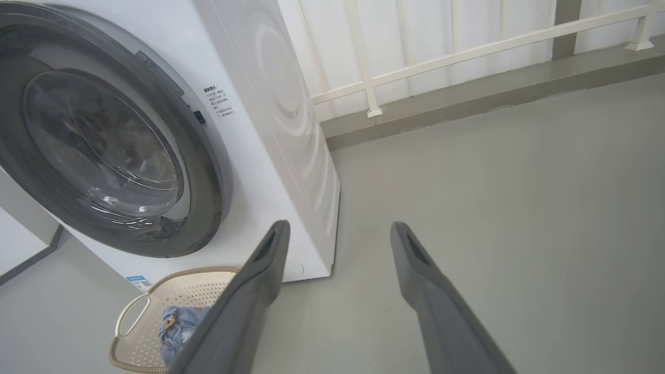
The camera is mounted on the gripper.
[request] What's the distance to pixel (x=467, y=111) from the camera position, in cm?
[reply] ~101.5 centimetres
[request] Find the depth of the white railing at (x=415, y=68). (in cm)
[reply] ~104.9 centimetres
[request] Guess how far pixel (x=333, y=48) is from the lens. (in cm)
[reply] ~107.5 centimetres
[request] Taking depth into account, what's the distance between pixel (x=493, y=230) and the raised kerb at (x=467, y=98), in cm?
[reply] ~63.5 centimetres
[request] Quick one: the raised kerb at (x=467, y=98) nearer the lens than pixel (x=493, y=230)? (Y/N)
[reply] N
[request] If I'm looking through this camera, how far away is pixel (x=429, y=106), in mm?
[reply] ~1071 millimetres
